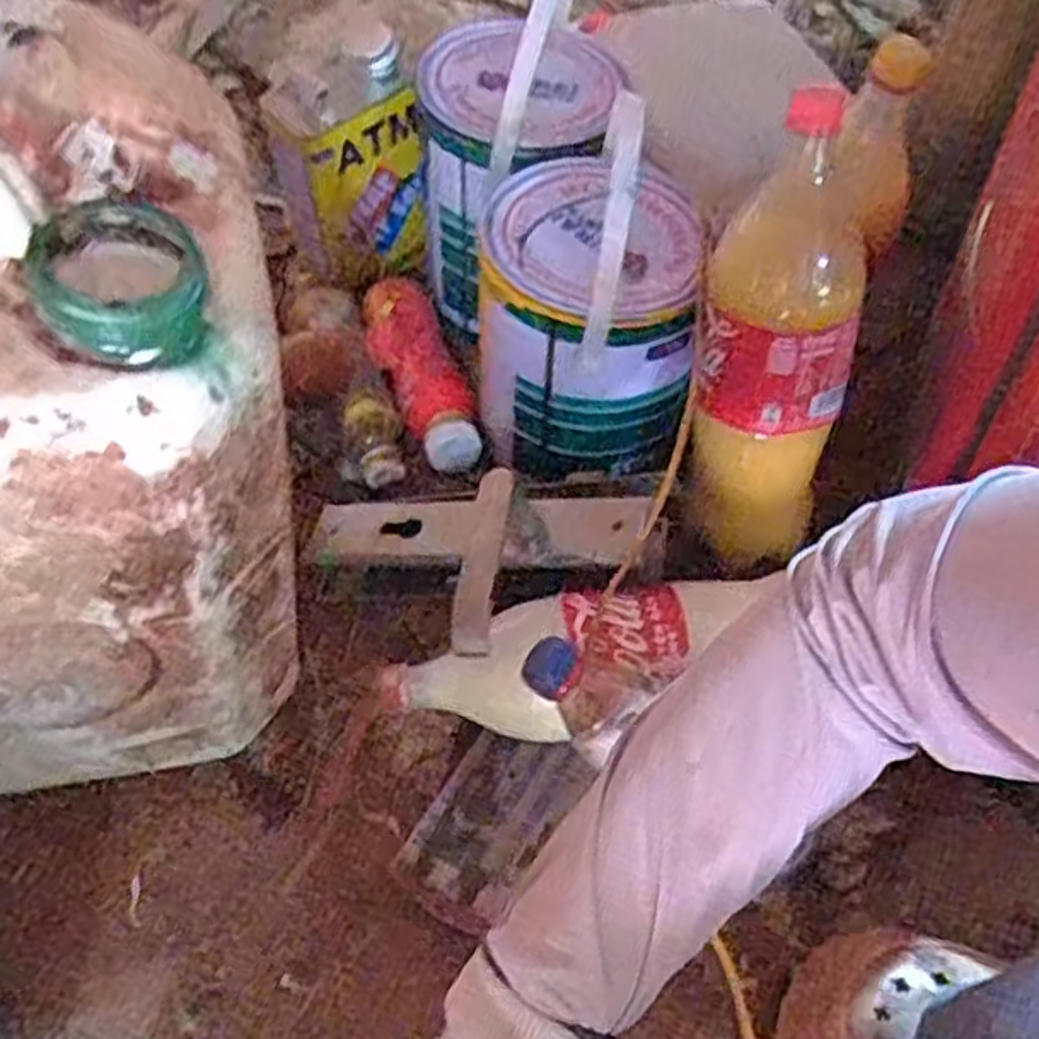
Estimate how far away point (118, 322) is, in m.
0.364
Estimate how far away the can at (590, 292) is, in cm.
68.5
